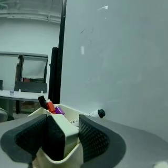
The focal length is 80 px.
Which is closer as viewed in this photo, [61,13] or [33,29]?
[61,13]

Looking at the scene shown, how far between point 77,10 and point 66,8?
0.066m

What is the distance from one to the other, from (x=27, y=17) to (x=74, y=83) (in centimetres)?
256.0

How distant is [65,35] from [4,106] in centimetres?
205.7

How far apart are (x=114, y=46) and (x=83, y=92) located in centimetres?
10.6

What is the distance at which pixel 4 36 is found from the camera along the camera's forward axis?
1.237m

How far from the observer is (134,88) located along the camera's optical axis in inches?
4.71

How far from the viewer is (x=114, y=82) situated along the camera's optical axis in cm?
13.6

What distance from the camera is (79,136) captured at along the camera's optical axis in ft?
0.301

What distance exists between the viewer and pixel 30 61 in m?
1.861

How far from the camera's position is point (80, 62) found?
17.5cm

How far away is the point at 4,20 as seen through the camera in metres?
1.124

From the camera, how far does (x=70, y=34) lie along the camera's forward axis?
0.195 m

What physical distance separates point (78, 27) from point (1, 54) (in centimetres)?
255.3

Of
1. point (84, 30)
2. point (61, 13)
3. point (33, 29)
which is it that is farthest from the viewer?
point (33, 29)

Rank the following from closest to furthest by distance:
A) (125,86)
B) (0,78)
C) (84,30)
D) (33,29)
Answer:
(125,86), (84,30), (0,78), (33,29)

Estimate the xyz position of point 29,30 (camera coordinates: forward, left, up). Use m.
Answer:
(1.562, 1.444, 1.492)

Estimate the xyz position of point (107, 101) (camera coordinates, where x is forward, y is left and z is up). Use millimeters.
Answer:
(141, -41, -30)

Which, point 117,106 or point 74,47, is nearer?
point 117,106

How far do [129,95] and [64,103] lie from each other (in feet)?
0.473

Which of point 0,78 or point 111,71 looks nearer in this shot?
point 111,71

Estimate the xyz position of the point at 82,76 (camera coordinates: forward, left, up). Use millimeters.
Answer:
(171, 2, 17)

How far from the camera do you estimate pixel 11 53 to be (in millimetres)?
1463
